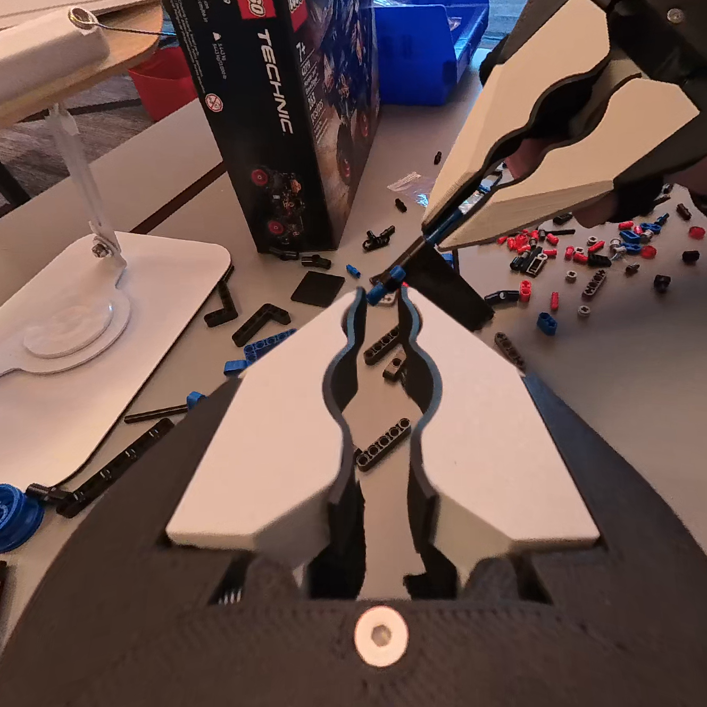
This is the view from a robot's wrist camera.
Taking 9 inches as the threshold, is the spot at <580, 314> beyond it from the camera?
yes
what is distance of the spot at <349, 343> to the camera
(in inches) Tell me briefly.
The distance from the camera to the spot at <349, 343> is 4.2 inches.
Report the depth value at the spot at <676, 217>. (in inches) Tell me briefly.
The range from the camera to the spot at <676, 217> is 13.0 inches.
